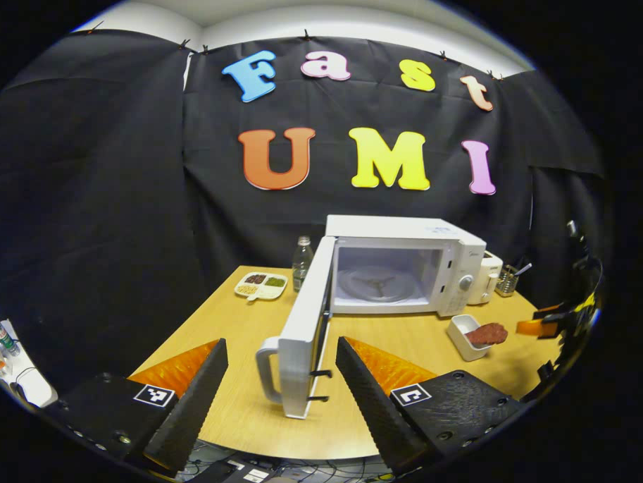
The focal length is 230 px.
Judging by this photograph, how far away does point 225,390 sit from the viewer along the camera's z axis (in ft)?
0.911

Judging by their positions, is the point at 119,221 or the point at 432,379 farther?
the point at 119,221

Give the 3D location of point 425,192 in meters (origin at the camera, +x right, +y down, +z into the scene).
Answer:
(0.438, -0.226, 0.846)

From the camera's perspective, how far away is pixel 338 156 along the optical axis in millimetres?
816

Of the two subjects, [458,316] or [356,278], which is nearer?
[458,316]

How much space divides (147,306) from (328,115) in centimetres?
109.8

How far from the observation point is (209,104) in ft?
2.310

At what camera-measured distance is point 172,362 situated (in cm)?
8.7

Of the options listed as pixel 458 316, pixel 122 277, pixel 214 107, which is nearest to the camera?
pixel 458 316

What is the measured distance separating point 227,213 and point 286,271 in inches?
13.79

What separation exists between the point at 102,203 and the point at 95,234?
4.52 inches

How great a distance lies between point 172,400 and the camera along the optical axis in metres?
0.053

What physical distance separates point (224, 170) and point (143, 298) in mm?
644

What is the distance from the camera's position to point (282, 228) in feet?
2.787

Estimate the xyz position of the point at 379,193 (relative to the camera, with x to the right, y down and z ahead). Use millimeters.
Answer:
(234, -212, 850)

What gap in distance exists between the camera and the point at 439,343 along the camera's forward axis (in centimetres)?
41.6

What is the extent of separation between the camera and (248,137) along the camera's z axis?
76.8 cm

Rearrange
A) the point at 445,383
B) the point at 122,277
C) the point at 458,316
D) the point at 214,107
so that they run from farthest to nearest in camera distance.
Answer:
the point at 214,107 > the point at 122,277 > the point at 458,316 > the point at 445,383

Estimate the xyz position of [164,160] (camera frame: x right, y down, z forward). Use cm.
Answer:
(-56.8, -35.3, 63.6)

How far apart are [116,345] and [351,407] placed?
813 mm

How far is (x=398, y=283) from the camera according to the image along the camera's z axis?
0.639 metres

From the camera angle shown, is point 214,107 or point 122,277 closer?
point 122,277

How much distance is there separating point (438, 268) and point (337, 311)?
281 mm
